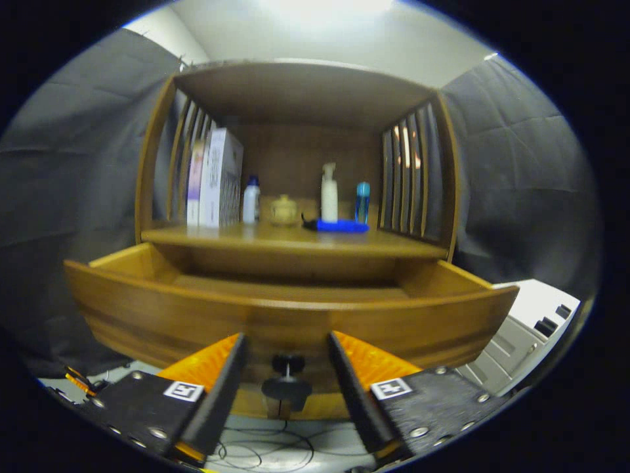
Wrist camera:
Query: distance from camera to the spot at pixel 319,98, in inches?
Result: 16.6 in.
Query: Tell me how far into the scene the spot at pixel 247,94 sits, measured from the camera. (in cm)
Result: 38.5 cm.
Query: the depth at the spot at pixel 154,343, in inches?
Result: 5.2 in.
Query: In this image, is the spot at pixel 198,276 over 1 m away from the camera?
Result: No.
